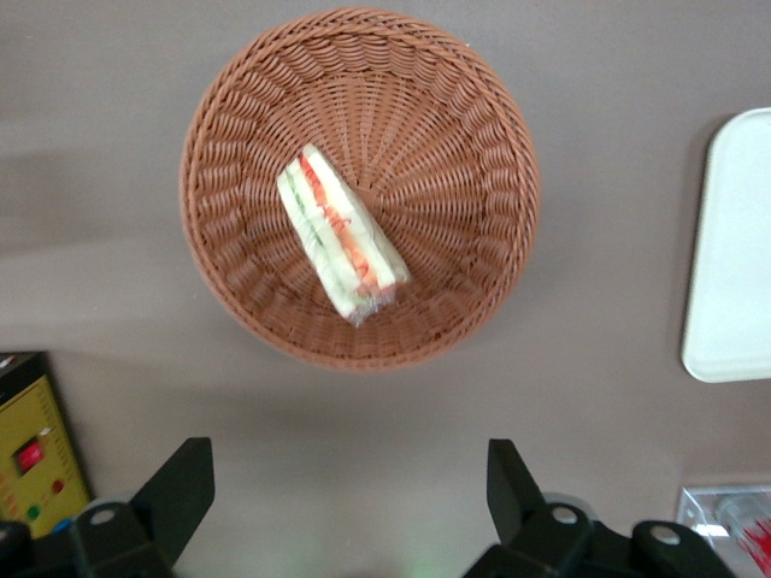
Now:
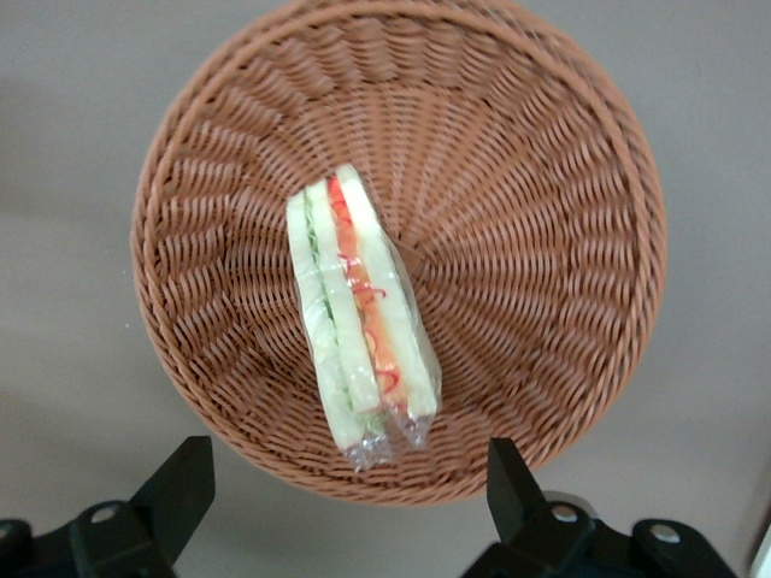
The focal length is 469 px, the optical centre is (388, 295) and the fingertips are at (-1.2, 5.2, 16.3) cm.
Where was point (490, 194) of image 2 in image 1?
[411, 137]
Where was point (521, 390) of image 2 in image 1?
[472, 267]
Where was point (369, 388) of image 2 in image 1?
[351, 277]
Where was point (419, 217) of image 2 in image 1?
[367, 166]
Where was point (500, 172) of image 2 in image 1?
[413, 120]
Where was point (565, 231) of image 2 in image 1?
[472, 148]
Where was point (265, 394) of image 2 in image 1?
[298, 316]
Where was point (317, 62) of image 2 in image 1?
[268, 81]
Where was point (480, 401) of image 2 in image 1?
[447, 284]
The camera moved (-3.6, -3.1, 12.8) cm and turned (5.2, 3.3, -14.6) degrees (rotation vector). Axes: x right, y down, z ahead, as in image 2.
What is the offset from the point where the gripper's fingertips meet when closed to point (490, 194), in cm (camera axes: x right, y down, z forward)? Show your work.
Same point in image 1: (411, 137)
Lens distortion: small
Corrected for the turn = (411, 137) rotated by (-5.2, -3.3, 14.6) degrees = (417, 190)
Shift in x = 417 - 490 = -73 px
Pixels from centre = 417 - 388 = 29 px
Depth = (focal length × move right - pixels from centre × move ahead) / shift = (469 × (-3.6) - 29 × 12.8) / (-73) = (-1688.4 - 371.2) / (-73) = -2059.6 / (-73) = 28.2 cm
Right of the camera = (x - centre x) × depth / focal length = (490 - 388) × 28.2 / 469 = 6.1 cm
Down from the camera = (y - centre y) × depth / focal length = (194 - 295) × 28.2 / 469 = -6.1 cm
Offset = (right, down, depth) - fingertips = (6.1, -6.1, 28.2) - (-1.2, 5.2, 16.3) = (7.3, -11.3, 11.9) cm
Between the fingers? no
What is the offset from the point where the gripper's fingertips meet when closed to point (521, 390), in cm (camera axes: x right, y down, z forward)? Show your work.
Same point in image 1: (472, 267)
Lens distortion: small
Corrected for the turn = (472, 267) rotated by (-5.2, -3.3, 14.6) degrees = (444, 328)
Shift in x = 444 - 521 = -77 px
Pixels from centre = 444 - 388 = 56 px
Depth = (focal length × move right - pixels from centre × move ahead) / shift = (469 × (-3.6) - 56 × 12.8) / (-77) = (-1688.4 - 716.8) / (-77) = -2405.2 / (-77) = 31.2 cm
Right of the camera = (x - centre x) × depth / focal length = (521 - 388) × 31.2 / 469 = 8.8 cm
Down from the camera = (y - centre y) × depth / focal length = (390 - 295) × 31.2 / 469 = 6.3 cm
Offset = (right, down, depth) - fingertips = (8.8, 6.3, 31.2) - (-1.2, 5.2, 16.3) = (10.0, 1.1, 14.9) cm
Between the fingers? no
